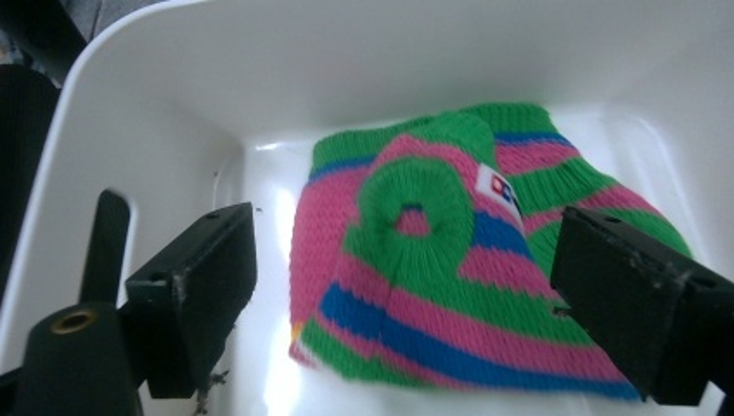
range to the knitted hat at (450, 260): 0.16m
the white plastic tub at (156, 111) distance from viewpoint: 0.17m
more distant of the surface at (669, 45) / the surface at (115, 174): the surface at (669, 45)
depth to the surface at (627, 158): 0.21m
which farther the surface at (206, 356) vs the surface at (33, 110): the surface at (33, 110)
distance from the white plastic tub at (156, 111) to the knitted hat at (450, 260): 0.15m
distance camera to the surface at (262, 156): 0.22m
